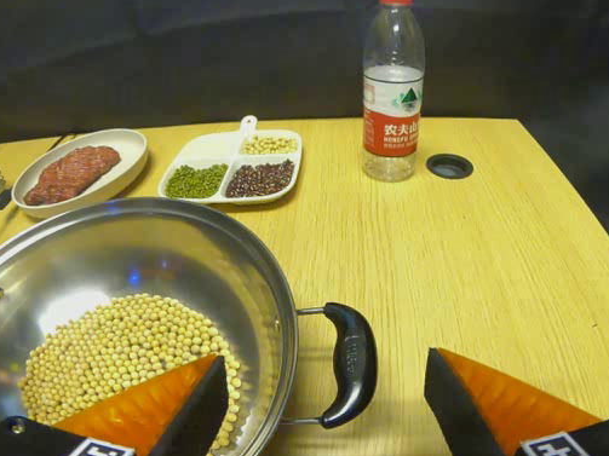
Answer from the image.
how about the point at [596, 21], is it farther than 70 centimeters from the camera
Answer yes or no. Answer: no
how about the point at [27, 104], is it farther than 30 centimeters from the camera
Answer yes or no. Answer: yes
how about the point at [576, 335], is it farther than 44 centimeters from the camera
Answer yes or no. Answer: no
how about the point at [328, 346], is it farther than 20 centimeters from the camera
Answer yes or no. Answer: yes
how about the point at [58, 350], is it farther than 14 centimeters from the camera
Answer yes or no. Answer: yes
how about the point at [195, 324], is it farther than 44 centimeters from the camera
Answer yes or no. Answer: no
Could you estimate how far the point at [373, 254] is from the camera? Report lengths in cm. Leave out the unit. Answer: 33.8
